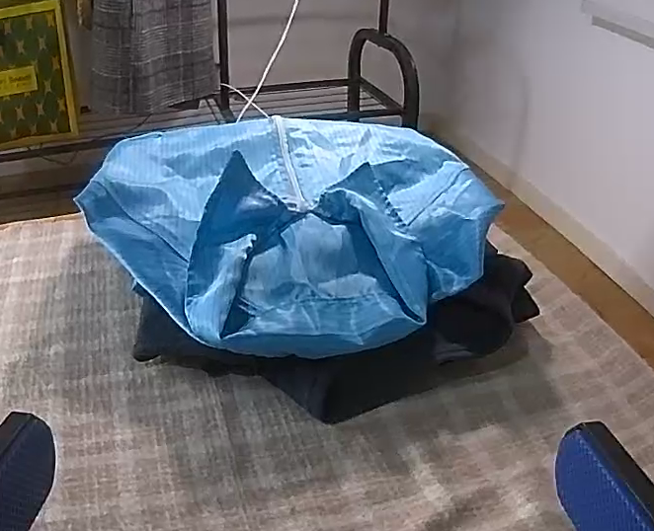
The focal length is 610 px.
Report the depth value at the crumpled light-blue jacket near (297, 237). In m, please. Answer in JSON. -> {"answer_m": 0.474}
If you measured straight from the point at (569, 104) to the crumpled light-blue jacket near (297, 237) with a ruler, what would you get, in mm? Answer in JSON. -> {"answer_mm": 987}
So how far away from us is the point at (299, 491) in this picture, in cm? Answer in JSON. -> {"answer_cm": 36.1}
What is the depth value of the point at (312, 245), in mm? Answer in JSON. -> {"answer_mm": 468}
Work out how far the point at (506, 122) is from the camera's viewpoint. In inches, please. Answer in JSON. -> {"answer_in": 58.2}
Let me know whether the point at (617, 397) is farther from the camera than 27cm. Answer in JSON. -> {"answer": true}
